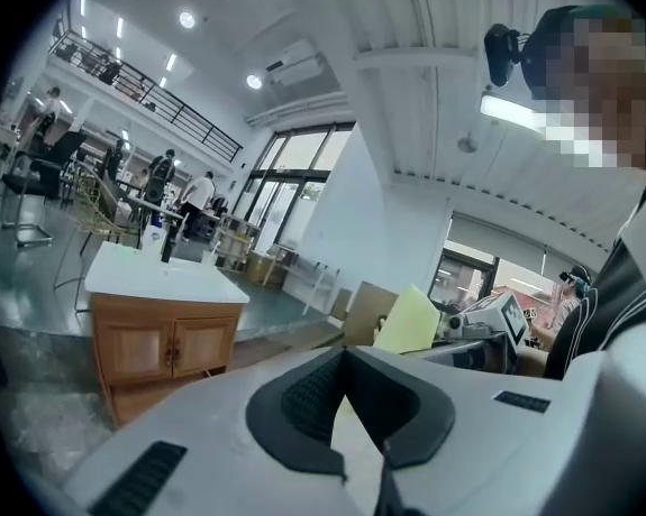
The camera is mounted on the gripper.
Estimate how far from the lens the spot at pixel [249, 176] is. -> Around 513 cm.
Can you tell if the spot at pixel [306, 106] is closer to the camera than the spot at pixel [442, 306]? True or false? -> False.
hey which is further back, the spot at pixel [452, 307] or the spot at pixel [374, 383] -> The spot at pixel [452, 307].
